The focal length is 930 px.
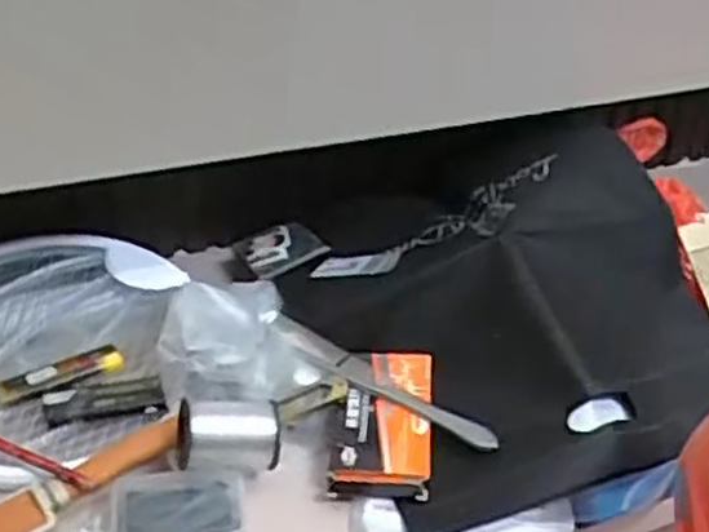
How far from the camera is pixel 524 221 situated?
686 mm

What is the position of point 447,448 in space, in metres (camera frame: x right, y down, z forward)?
(0.058, 0.114, 0.582)

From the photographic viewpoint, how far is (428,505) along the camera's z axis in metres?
0.561

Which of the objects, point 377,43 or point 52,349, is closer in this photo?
point 52,349

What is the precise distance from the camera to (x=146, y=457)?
0.584m

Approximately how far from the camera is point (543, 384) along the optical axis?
60.1 centimetres

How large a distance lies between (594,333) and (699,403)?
0.304 feet

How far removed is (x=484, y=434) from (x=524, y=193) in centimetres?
21.7

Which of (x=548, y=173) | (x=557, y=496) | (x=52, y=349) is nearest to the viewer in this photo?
(x=557, y=496)

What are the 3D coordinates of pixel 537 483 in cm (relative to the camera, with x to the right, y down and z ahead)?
(11.2, 13.3, 56.8)

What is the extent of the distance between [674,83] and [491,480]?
44.8 cm

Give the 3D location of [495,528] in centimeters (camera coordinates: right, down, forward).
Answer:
(8.4, 15.7, 55.7)

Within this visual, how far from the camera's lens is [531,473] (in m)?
0.572

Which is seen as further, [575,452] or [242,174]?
[242,174]

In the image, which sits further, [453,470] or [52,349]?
[52,349]

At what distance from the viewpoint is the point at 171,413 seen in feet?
1.960

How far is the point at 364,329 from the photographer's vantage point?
2.148 feet

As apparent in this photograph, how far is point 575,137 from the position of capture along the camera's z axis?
784 mm

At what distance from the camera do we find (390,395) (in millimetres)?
609

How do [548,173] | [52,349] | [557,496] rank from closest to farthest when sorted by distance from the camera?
1. [557,496]
2. [52,349]
3. [548,173]

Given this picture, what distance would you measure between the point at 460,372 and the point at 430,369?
0.068 ft

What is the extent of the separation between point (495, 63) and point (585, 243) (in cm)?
15.2

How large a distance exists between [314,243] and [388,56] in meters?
0.202
